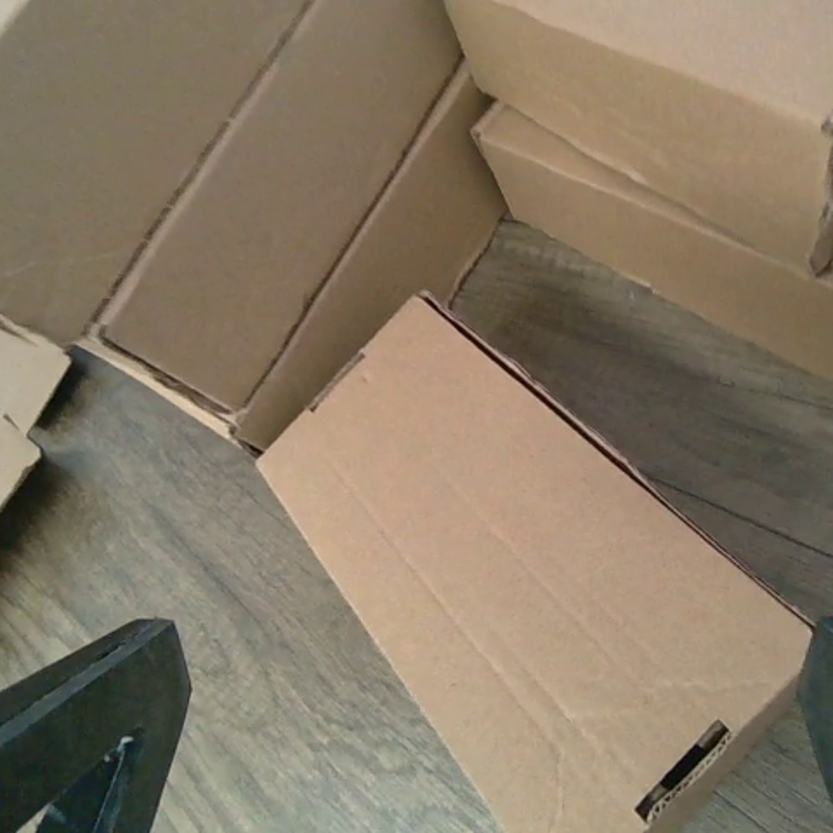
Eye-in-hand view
If the robot grabbed at the view's centre and missed the paper box at 75,111, on which side of the paper box at 75,111 did that attempt land, left or right?
=> right
If this photo were cut into a left photo and a right photo, which one, right or left, would the cardboard at 573,637 mostly be missing from?
=> left
